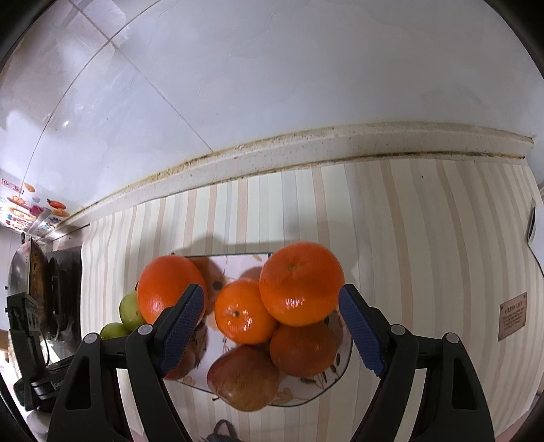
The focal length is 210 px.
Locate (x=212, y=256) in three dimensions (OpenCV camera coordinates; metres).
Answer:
(-0.062, 0.027, 0.219)

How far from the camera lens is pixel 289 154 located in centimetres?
23.2

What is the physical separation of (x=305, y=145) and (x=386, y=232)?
5.08 inches

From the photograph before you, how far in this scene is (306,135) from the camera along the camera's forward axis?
8.28 inches

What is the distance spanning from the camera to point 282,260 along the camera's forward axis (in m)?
0.147

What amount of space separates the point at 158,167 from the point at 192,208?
3.16 inches

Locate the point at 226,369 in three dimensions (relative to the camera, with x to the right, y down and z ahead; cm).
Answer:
(-3.5, 11.2, 14.2)

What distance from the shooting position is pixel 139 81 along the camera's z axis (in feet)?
0.400

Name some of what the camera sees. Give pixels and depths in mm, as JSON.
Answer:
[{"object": "orange", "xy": [301, 282], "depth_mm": 134}]

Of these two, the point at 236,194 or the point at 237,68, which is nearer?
the point at 237,68

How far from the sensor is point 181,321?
82 millimetres

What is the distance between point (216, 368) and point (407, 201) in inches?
10.06

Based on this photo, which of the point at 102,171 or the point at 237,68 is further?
the point at 102,171

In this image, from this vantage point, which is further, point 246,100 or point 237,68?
point 246,100

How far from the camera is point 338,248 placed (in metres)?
0.210

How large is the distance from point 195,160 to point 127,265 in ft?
0.716

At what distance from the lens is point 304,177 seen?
0.804 ft

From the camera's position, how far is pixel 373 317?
78 mm
